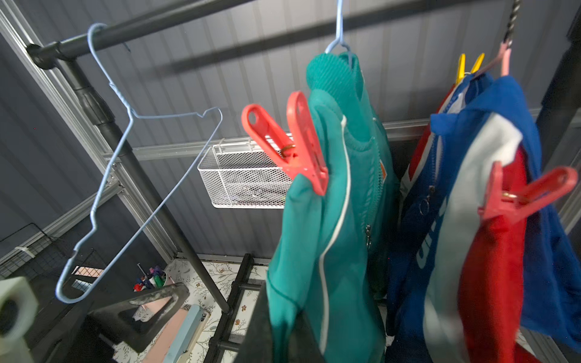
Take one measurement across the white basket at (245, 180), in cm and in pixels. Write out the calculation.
Real size ≈ 16.4 cm
Edge pixels: (244, 139), (244, 208)
Size in the image = 208 - 139 = 69 px
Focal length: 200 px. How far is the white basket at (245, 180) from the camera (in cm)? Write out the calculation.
Depth = focal length * real size / size in the image = 200 * 16.4 / 69 = 47.5 cm
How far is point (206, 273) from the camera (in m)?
0.52
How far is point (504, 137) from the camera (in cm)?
12.6
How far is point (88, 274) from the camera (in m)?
0.53
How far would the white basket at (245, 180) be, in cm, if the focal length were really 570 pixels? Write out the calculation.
Depth = focal length * real size / size in the image = 570 * 16.4 / 69 = 135.5 cm
